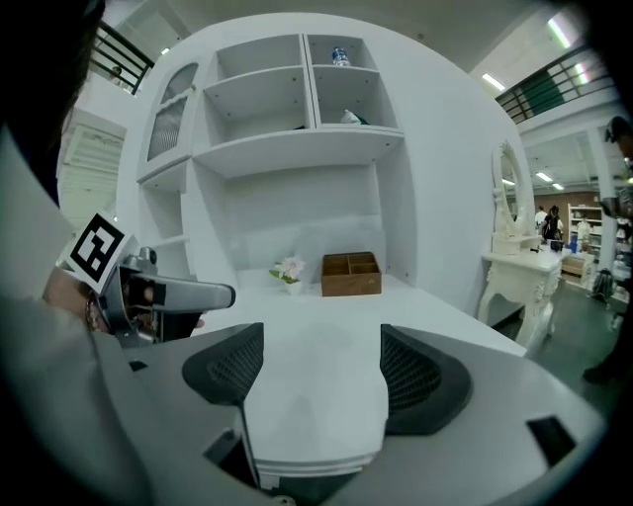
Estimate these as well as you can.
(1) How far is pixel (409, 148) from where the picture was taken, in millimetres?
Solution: I'd say 380 millimetres.
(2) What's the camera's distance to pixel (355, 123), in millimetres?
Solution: I'd estimate 372 millimetres.
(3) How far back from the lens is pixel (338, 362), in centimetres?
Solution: I'd estimate 21.3 centimetres.
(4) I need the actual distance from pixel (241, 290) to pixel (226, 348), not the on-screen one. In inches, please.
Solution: They're about 24.8 inches apart.
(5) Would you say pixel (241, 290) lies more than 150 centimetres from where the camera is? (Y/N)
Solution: N
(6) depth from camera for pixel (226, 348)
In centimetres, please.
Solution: 5.5 centimetres or so.
